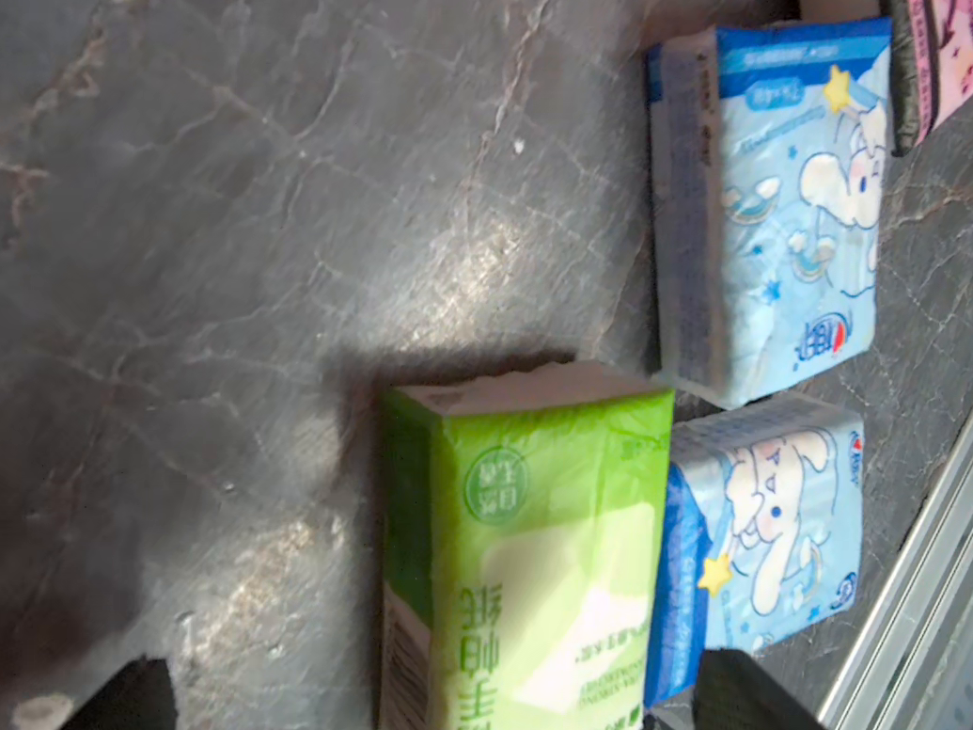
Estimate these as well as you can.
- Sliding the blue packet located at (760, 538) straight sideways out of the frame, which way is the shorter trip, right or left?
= right
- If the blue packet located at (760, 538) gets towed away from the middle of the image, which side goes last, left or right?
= left
